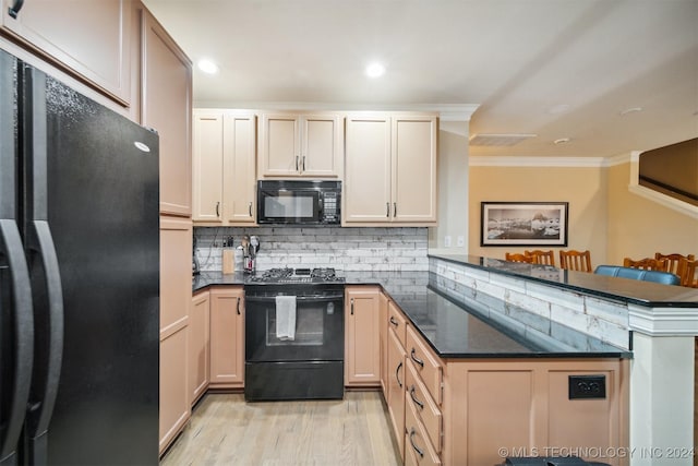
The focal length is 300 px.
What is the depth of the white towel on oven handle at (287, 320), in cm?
234.6
